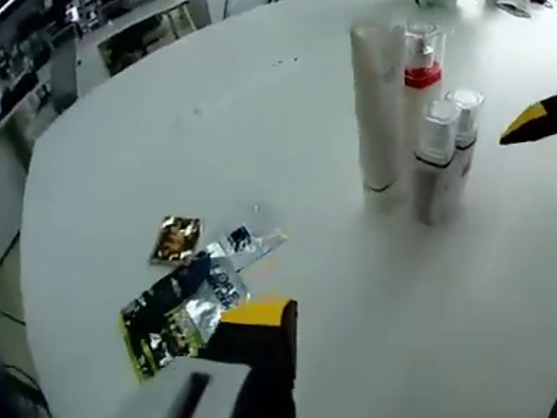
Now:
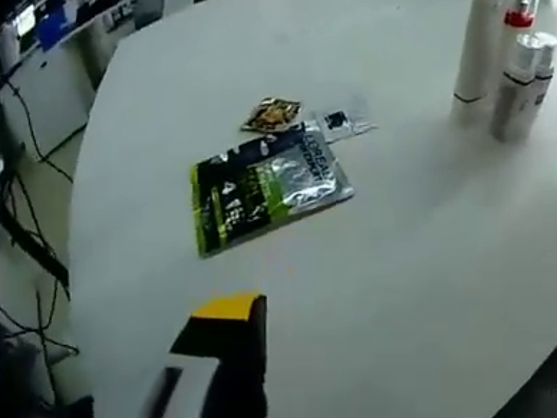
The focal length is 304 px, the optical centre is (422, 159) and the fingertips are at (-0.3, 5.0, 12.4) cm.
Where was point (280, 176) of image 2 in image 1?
[198, 323]
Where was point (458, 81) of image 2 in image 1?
[363, 169]
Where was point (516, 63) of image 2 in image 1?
[428, 144]
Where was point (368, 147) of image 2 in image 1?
[280, 268]
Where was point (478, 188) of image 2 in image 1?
[417, 288]
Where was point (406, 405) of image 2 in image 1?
out of view
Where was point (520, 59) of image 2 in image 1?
[433, 137]
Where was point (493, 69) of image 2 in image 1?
[401, 146]
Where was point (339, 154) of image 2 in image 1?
[250, 286]
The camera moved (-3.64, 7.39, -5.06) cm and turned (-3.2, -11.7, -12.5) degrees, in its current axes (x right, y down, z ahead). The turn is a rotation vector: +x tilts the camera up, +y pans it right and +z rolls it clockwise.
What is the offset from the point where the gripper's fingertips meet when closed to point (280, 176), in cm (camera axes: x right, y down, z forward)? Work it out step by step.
Same point in image 1: (198, 323)
Lens distortion: too large to triangulate
Estimated depth ≈ 27.5 cm
Right of the camera ≈ -14.0 cm
Down from the camera ≈ 1.7 cm
From the fingertips = (right, down, depth) − fingertips = (-14.0, 1.7, 27.5) − (-0.3, 5.0, 12.4) = (-13.7, -3.3, 15.1) cm
Would the fingertips close on that exact spot? no
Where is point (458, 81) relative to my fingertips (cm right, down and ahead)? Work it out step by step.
Same point in image 1: (363, 169)
Lens distortion: small
With the camera's turn undone = (363, 169) rotated by (3.2, 11.7, 12.5) degrees = (426, 146)
Shift in y = 146 − 81 = 65 px
Pixels from centre = 146 − 159 = -13 px
Depth = (focal length × move down − pixels from centre × move ahead) / shift = (304 × 7.39 − (-13) × (-5.06)) / 65 = (2246.56 − 65.78) / 65 = 2180.78 / 65 = 33.6 cm
Right of the camera ≈ 4.1 cm
Down from the camera ≈ -8.9 cm
From the fingertips = (right, down, depth) − fingertips = (4.1, -8.9, 33.6) − (-0.3, 5.0, 12.4) = (4.4, -13.9, 21.2) cm
Would the fingertips close on that exact spot? no
